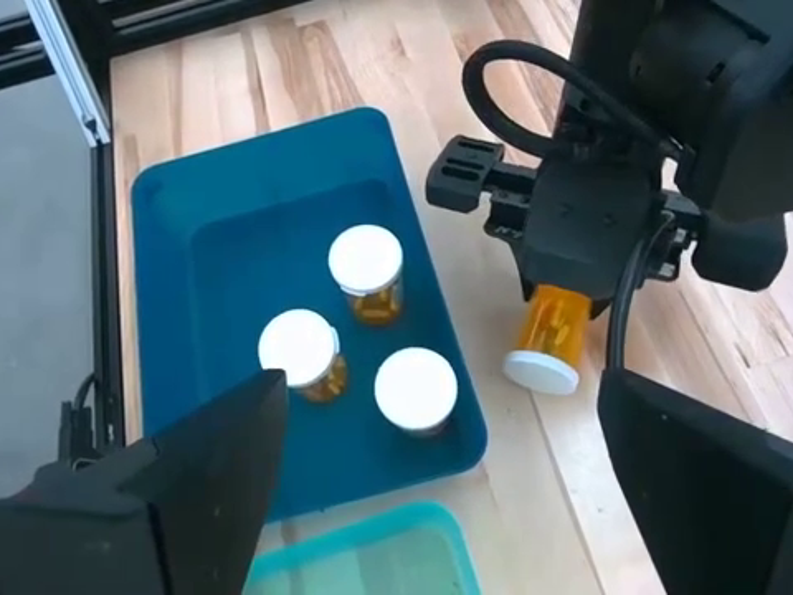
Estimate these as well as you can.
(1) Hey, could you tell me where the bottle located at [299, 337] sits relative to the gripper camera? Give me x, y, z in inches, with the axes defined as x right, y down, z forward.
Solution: -2.0, 0.9, 12.1
